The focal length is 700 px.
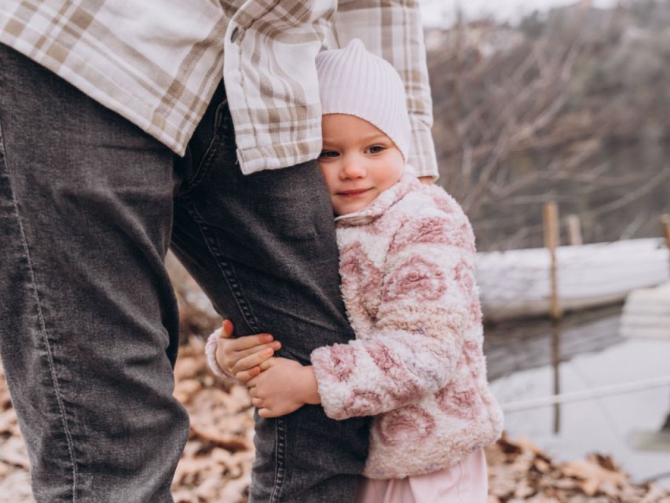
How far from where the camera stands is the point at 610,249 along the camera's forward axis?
30.5ft

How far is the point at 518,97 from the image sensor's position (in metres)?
4.77

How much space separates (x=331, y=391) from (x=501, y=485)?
216 centimetres

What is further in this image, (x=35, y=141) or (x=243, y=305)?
(x=243, y=305)

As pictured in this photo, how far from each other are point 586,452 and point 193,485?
3.27 m

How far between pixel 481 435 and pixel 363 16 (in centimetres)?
86

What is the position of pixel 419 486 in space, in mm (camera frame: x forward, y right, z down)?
(1244, 149, 417)

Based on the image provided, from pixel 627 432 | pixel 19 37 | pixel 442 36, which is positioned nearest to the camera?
pixel 19 37

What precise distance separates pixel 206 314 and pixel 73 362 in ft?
13.0

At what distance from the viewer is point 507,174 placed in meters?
6.05

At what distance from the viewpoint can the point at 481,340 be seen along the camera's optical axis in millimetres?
1272

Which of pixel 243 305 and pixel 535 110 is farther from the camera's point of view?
pixel 535 110

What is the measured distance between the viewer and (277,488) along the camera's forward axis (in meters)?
1.17

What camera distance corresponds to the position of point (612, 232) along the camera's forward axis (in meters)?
11.6

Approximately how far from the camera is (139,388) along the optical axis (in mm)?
943

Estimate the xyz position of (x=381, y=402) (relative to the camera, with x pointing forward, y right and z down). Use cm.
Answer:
(112, 7, 24)

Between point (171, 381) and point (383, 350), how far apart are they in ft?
1.09

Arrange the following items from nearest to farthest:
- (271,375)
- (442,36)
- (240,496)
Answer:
(271,375), (240,496), (442,36)

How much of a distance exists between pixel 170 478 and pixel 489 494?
208 centimetres

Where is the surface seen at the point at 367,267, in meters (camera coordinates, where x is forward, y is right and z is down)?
(1.19, 0.06, 0.03)

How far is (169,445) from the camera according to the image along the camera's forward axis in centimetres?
101

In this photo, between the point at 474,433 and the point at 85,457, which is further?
the point at 474,433

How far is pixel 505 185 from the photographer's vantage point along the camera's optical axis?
5.23 meters
